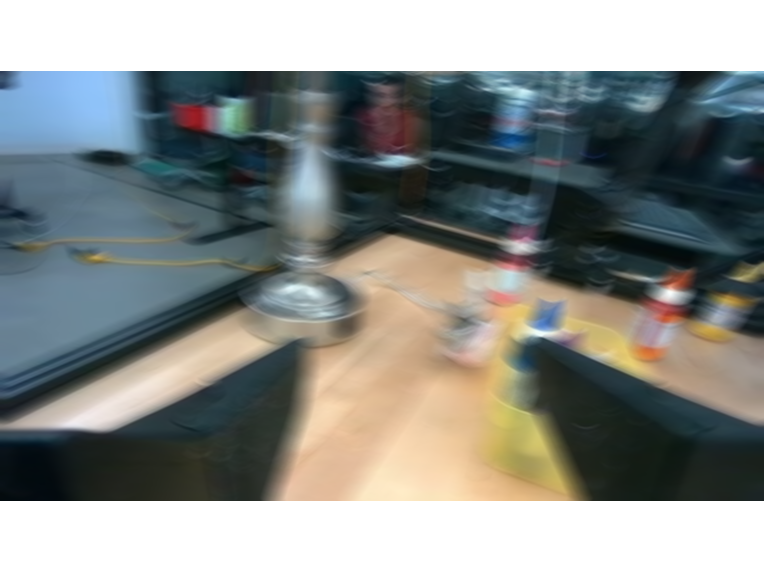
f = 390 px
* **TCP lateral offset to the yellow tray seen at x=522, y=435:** 84 millimetres to the right
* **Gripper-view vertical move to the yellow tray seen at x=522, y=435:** down
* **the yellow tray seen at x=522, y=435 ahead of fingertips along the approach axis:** 119 millimetres
